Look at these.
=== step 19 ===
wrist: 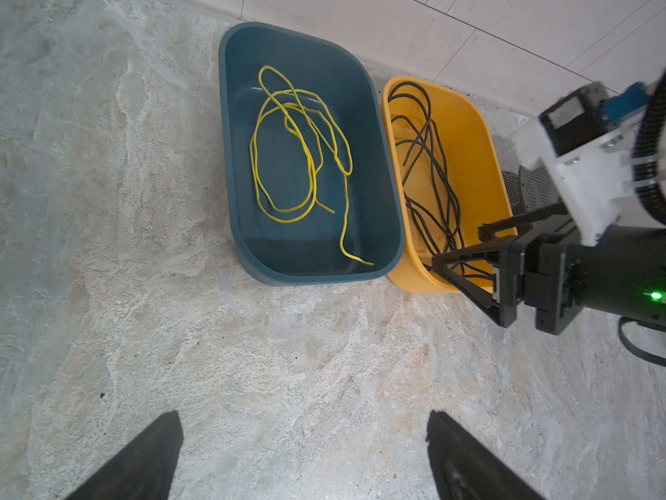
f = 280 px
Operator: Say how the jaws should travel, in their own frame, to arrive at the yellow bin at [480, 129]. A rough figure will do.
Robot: It's 10in to the right, 3in up and 14in forward.
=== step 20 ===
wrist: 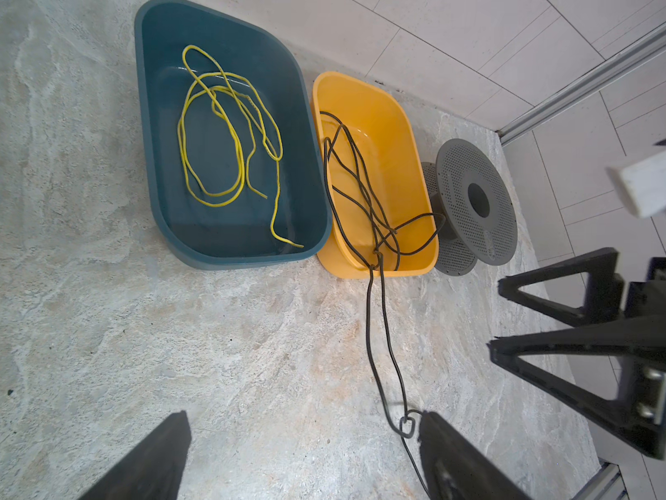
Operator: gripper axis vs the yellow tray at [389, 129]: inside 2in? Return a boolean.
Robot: false
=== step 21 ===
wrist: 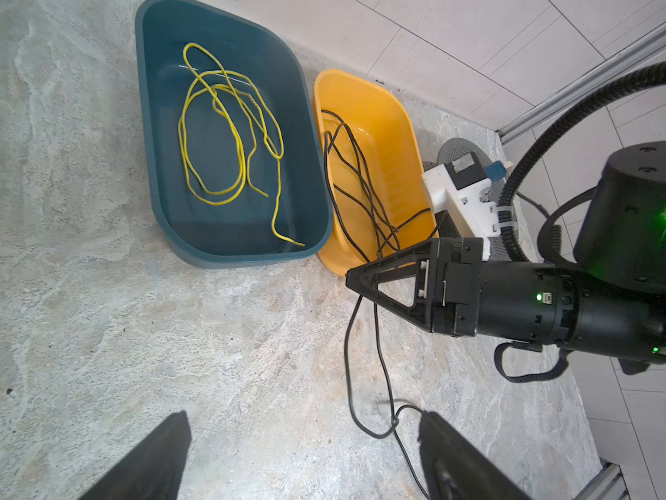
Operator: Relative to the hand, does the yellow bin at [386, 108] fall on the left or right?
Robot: Should be right.
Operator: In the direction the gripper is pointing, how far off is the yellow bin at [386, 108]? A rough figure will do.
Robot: Approximately 16in.
